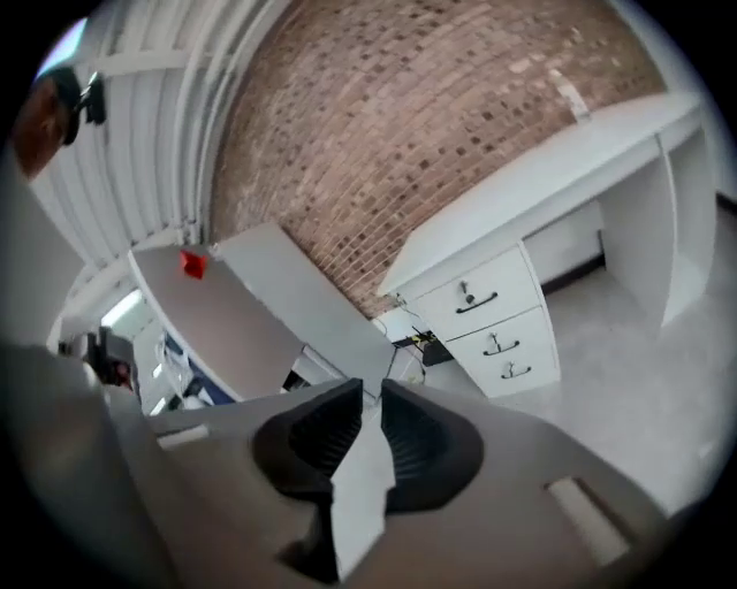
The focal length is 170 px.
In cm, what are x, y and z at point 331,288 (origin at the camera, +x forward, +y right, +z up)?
(132.9, -28.9, 3.5)

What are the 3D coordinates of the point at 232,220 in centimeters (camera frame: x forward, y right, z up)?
(151.6, -146.9, 78.2)

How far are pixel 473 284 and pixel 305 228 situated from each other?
1.204 m

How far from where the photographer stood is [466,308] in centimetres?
43.4

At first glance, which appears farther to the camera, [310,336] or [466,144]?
[310,336]

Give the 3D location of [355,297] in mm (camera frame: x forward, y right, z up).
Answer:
(1442, -109, -40)

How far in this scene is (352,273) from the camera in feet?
4.263

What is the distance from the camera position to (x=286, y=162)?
0.967 m

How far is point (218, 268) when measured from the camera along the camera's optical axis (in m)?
0.777

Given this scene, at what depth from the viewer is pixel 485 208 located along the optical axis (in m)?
0.391

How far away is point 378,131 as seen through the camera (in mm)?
699

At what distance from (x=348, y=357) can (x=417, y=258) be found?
937 millimetres

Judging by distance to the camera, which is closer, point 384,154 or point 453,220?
point 453,220

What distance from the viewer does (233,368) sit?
0.530m

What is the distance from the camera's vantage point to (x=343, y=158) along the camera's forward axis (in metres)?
0.842

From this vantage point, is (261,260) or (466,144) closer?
(466,144)

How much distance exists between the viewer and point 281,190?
43.58 inches

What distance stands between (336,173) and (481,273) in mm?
967

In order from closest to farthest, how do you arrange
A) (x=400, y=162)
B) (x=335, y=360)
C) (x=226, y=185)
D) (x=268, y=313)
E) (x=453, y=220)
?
(x=453, y=220), (x=400, y=162), (x=268, y=313), (x=335, y=360), (x=226, y=185)

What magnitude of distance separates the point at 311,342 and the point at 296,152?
4.061ft

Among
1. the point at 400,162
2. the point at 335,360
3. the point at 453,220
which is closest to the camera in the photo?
the point at 453,220

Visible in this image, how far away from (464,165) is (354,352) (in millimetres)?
1310

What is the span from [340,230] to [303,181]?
0.426m
